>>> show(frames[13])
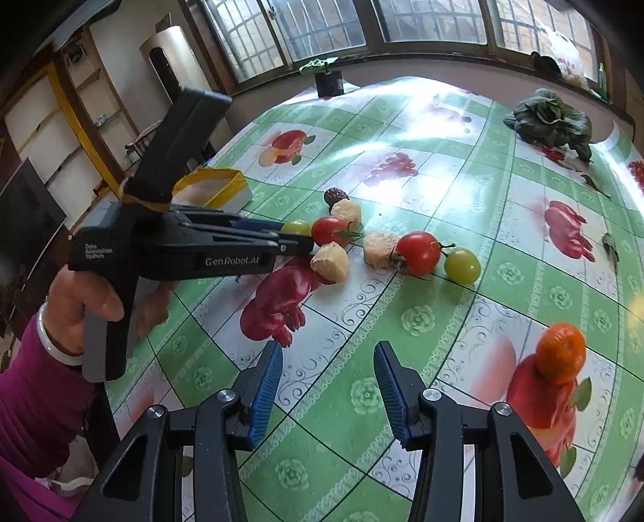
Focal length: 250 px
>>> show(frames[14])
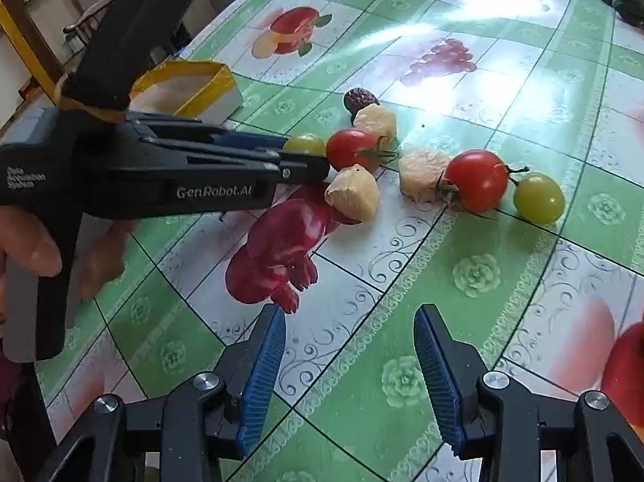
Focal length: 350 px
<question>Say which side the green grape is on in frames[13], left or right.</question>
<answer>right</answer>
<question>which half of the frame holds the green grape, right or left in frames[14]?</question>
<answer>right</answer>
